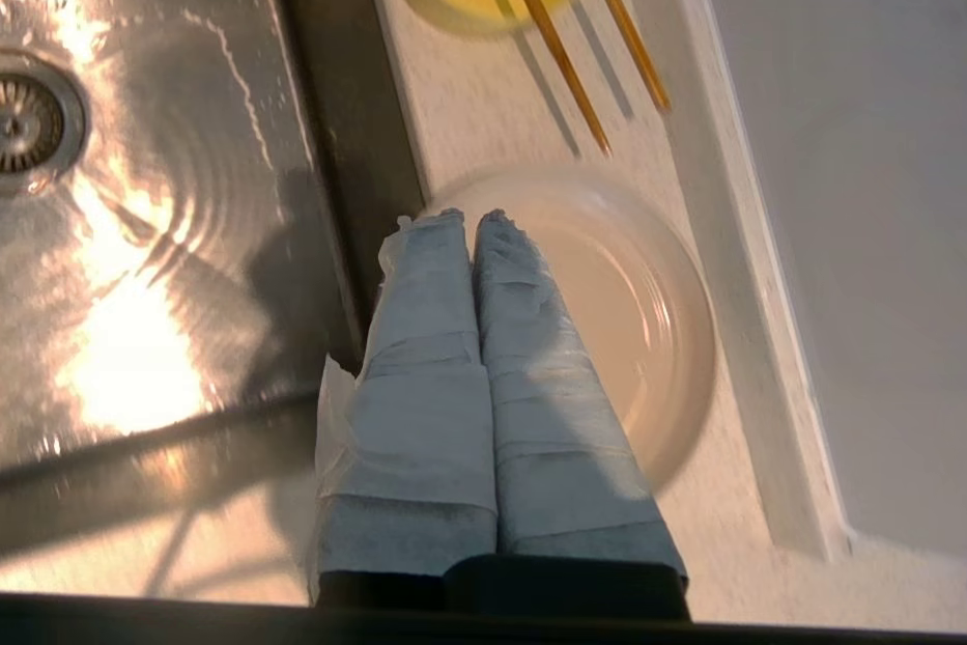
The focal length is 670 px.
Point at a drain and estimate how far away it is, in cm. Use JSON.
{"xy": [4, 107], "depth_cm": 54.5}
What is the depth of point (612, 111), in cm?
41.9
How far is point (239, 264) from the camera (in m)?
0.572
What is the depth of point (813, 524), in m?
0.385
